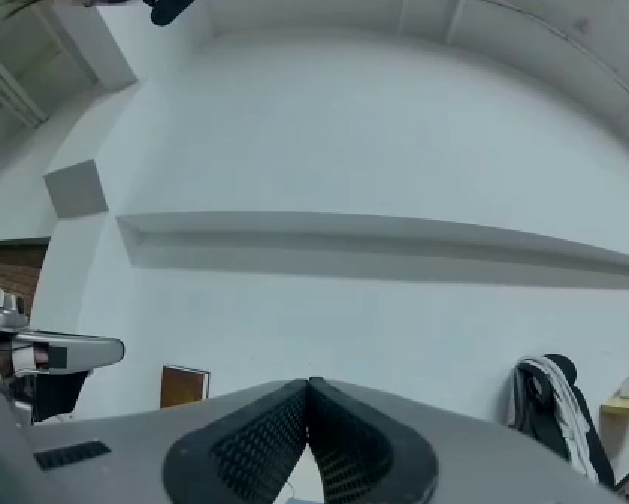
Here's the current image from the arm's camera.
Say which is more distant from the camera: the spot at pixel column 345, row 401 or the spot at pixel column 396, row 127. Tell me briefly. The spot at pixel column 396, row 127 is the farther one.
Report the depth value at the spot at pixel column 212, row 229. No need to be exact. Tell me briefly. 77 cm, roughly.
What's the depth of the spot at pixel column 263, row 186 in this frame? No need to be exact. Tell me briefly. About 68 cm.
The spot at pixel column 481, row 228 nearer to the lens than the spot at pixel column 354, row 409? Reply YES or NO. NO
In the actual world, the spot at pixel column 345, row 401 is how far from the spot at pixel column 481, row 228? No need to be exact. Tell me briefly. ~78 cm
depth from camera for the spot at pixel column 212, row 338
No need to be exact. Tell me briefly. 67 cm, roughly.
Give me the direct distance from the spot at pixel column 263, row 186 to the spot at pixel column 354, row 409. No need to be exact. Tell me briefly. Estimated: 68 cm.
